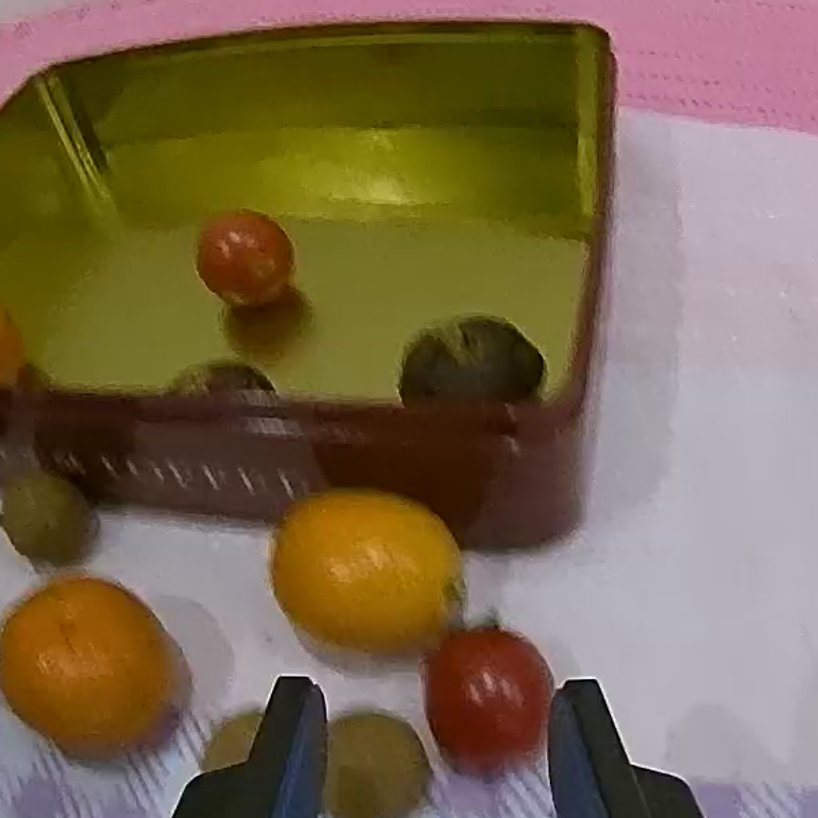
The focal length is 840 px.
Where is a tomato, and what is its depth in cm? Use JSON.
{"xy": [489, 696], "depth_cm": 15.9}
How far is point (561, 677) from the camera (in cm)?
18.1
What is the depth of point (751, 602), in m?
0.18
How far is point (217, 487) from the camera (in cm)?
20.2
